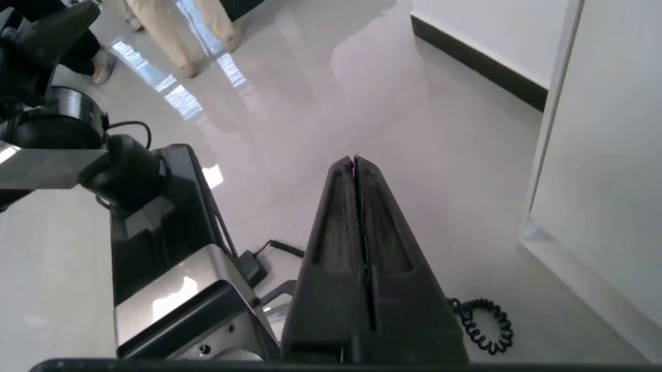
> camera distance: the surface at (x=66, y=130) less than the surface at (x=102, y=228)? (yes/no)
Yes
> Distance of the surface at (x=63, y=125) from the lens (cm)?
Around 27.0 centimeters.
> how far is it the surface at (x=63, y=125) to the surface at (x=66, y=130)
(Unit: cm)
Close to 0.4 centimeters.
